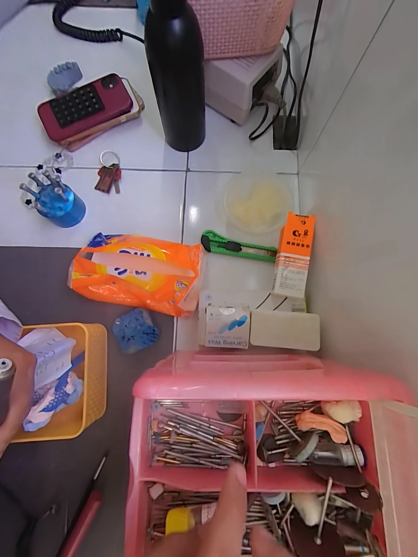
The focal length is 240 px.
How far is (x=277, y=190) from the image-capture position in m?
0.391

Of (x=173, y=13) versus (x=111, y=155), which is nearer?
(x=173, y=13)

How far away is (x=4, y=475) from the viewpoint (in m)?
0.315

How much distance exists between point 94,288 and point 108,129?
28.9cm

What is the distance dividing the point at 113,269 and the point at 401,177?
41.2 cm

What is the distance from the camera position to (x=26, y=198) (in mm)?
400

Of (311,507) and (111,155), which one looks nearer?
(311,507)

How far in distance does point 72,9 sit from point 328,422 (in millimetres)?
786

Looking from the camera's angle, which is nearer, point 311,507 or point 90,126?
point 311,507

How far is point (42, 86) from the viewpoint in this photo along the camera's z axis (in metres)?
0.437

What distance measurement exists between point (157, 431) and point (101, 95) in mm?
505

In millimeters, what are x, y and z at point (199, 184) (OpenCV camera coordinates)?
(-18, -176, 454)

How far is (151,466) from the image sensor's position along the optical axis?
0.165 meters

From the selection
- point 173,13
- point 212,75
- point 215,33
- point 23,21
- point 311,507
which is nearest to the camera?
point 311,507

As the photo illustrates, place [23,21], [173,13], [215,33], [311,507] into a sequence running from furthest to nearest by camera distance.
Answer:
[23,21], [215,33], [173,13], [311,507]

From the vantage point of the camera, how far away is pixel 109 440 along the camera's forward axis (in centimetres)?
33.0

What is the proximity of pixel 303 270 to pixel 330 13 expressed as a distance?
0.399 metres

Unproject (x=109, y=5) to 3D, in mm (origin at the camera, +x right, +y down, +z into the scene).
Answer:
(-192, -527, 465)

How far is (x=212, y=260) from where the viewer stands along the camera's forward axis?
0.388 meters

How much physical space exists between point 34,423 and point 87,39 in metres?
0.657

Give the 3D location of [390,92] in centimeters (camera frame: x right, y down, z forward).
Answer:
(28.3, -28.9, 37.6)

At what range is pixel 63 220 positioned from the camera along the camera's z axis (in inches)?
15.50

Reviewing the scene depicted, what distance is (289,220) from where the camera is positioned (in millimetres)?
342
